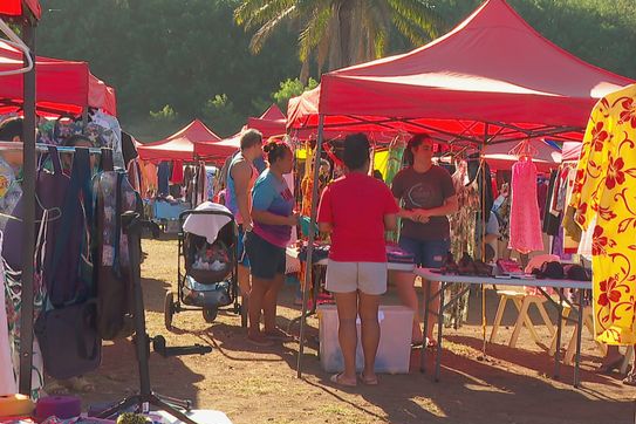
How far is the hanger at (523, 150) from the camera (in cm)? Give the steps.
Edges: (508, 152), (534, 152)
Physical span ≈ 31.6 cm
Apparent span = 534 - 508 = 26 px
Focal length ≈ 890 px
Distance = focal length · physical span / apparent span = 890 · 31.6 / 26 = 1081.7 cm
